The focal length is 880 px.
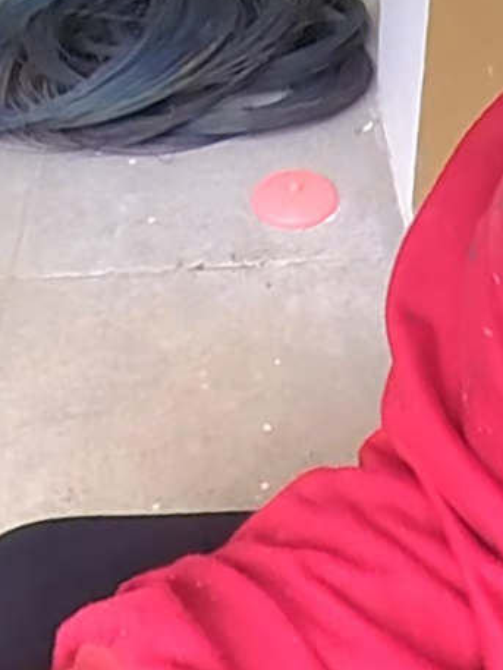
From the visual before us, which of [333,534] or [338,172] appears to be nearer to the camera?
[333,534]

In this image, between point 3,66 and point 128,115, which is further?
point 3,66

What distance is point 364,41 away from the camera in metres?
0.953

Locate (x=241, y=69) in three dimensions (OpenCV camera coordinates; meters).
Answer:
(-0.010, -0.265, 0.873)

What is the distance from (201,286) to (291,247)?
0.296ft

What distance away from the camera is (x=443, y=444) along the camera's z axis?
0.307m

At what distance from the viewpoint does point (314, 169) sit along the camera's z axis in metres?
0.838

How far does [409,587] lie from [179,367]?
1.340 feet

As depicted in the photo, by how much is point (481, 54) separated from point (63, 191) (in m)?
0.395

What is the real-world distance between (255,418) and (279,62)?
0.421 metres

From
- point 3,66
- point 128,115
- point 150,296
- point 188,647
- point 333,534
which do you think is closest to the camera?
point 188,647

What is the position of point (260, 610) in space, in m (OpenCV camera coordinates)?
(0.003, 0.088, 0.285)

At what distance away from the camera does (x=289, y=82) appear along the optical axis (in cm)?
89.6

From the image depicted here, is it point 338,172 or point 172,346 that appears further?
point 338,172

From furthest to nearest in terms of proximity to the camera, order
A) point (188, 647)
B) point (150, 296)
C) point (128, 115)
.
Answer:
point (128, 115) → point (150, 296) → point (188, 647)

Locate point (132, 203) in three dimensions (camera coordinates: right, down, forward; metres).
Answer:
(-0.108, -0.121, 0.813)

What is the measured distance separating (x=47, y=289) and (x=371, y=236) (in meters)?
0.281

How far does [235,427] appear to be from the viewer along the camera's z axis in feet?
2.126

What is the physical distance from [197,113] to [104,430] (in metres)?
0.341

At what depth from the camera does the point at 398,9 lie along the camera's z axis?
94.9 centimetres

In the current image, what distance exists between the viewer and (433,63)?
2.197ft

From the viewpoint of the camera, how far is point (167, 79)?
2.729 ft

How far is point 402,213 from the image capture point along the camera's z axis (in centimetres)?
79.2
